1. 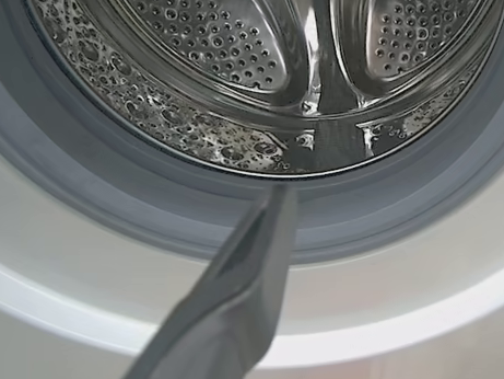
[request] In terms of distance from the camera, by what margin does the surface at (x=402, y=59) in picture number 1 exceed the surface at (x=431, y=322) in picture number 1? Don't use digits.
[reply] two hundred fifty-one millimetres
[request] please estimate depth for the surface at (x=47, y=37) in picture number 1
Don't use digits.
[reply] three hundred fifty-nine millimetres
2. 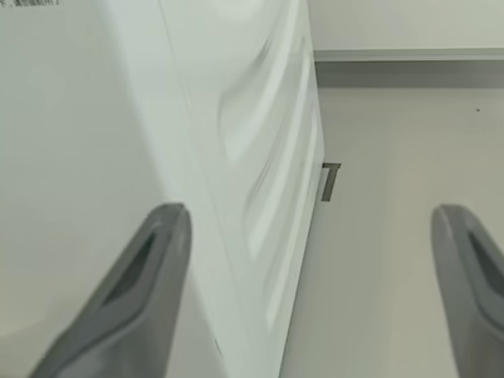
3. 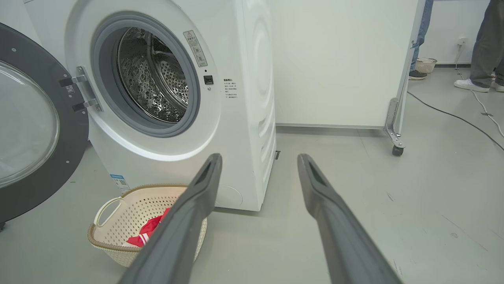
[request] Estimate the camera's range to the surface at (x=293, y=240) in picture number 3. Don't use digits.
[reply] five hundred seventy-one millimetres
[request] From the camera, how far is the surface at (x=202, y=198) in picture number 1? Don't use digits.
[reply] three hundred fifty-two millimetres
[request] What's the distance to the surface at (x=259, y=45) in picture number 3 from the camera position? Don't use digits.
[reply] five hundred fifty millimetres
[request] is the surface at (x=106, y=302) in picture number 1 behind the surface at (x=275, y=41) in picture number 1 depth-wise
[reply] nope
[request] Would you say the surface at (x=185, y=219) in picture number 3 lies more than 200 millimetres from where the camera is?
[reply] nope
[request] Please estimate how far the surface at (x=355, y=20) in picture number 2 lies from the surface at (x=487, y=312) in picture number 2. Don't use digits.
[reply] eight hundred twenty-five millimetres
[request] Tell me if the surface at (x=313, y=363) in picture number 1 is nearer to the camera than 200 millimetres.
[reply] nope
